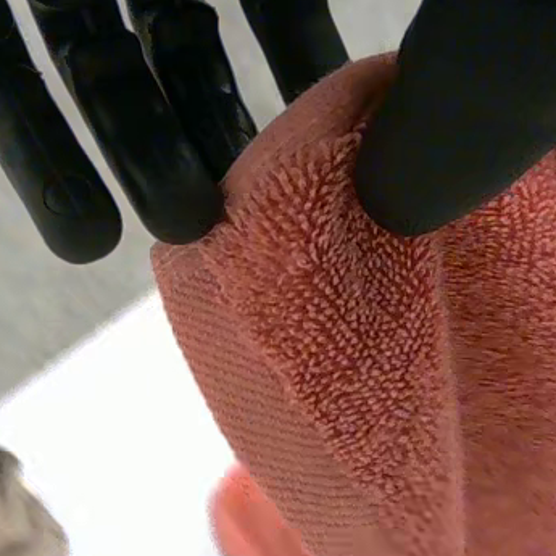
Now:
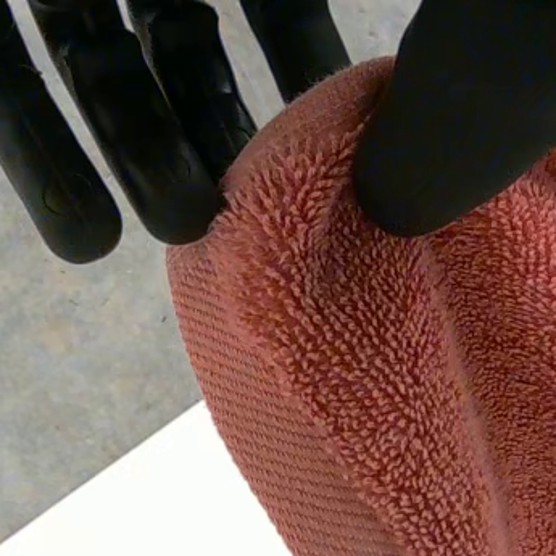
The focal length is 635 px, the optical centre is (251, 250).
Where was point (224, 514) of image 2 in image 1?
[149, 406]
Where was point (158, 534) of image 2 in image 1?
[86, 428]
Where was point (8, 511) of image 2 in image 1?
out of view
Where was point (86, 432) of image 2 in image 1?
[12, 345]
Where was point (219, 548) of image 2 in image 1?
[144, 434]
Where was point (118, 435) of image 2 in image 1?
[45, 347]
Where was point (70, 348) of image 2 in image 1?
out of view
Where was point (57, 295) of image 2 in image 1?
out of view
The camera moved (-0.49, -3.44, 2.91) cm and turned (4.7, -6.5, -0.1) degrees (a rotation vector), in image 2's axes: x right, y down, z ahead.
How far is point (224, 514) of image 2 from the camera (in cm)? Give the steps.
Same point in image 1: (149, 406)
Lens distortion: small
With the camera's turn undone = (149, 406) rotated by (-4.7, 6.5, 0.1) degrees = (220, 460)
Disparity in y = 460 - 514 = -54 px
Pixels from centre = 460 - 250 = 210 px
Depth = (focal length · move down - pixels from centre · move ahead) / disparity = (635 · (-3.44) - 210 · 2.91) / (-54) = (-2184.4 - 611.1) / (-54) = -2795.5 / (-54) = 51.8 cm
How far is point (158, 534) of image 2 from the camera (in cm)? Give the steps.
Same point in image 1: (86, 428)
Lens distortion: small
With the camera's turn undone = (86, 428) rotated by (-4.7, 6.5, 0.1) degrees = (157, 481)
Disparity in y = 481 - 534 = -53 px
Pixels from centre = 481 - 250 = 231 px
Depth = (focal length · move down - pixels from centre · move ahead) / disparity = (635 · (-3.44) - 231 · 2.91) / (-53) = (-2184.4 - 672.21) / (-53) = -2856.61 / (-53) = 53.9 cm
